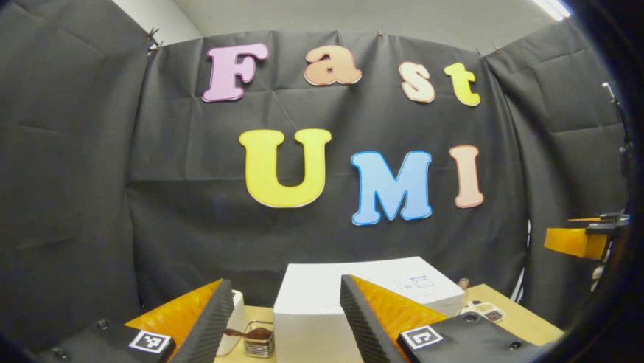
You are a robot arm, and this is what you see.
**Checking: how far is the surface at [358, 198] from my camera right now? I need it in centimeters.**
It's roughly 88.5 cm from the lens.

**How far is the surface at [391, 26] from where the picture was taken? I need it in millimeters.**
Roughly 1915 mm.

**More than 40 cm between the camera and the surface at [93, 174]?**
Yes.

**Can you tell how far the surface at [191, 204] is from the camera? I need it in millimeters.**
770 mm from the camera.

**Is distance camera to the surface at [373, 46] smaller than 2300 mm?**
Yes.

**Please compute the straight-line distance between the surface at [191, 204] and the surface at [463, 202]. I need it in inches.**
~45.4 in

